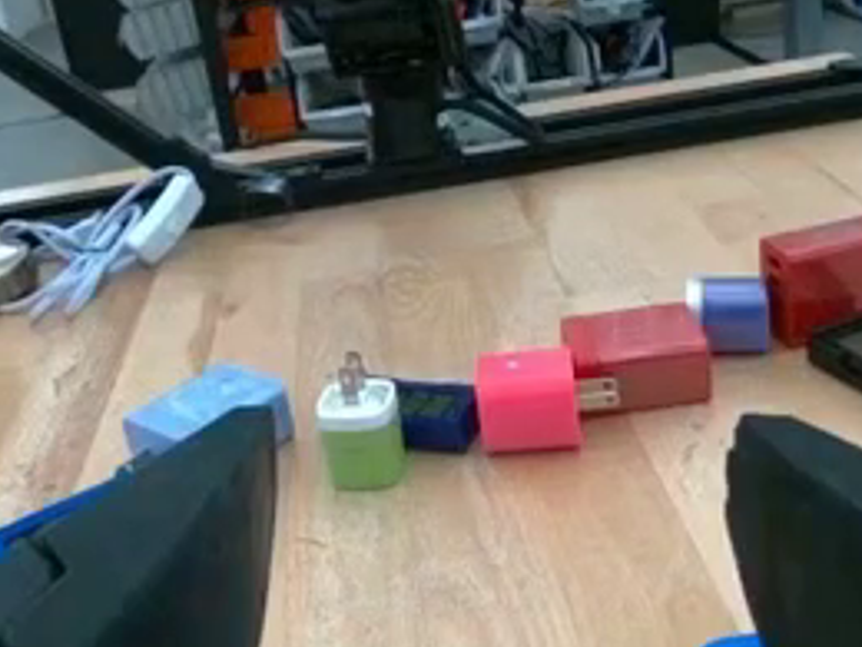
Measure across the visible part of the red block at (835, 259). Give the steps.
Physical size ≈ 4.3 cm
Edges: (828, 223), (847, 321)
Size in pixels = √((847 - 828)² + (321 - 223)²) = 100 px
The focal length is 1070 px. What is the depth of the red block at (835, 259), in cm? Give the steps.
Depth = focal length × physical size / size in pixels = 1070 × 4.3 / 100 = 46.0 cm
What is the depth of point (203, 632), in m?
0.080
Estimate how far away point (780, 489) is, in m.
0.091
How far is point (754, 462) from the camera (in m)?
0.097
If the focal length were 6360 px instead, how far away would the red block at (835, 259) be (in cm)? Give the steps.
Depth = focal length × physical size / size in pixels = 6360 × 4.3 / 100 = 273.5 cm
